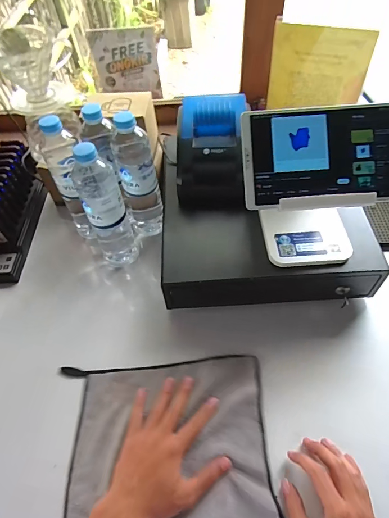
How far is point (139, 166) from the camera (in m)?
0.574
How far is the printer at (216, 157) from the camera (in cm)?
57.8
